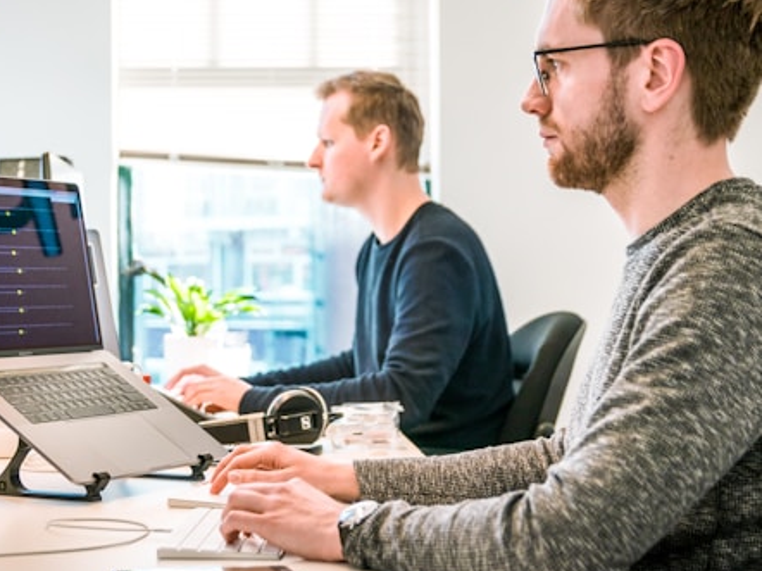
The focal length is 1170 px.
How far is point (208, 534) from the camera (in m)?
1.238
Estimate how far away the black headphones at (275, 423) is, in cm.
198.2
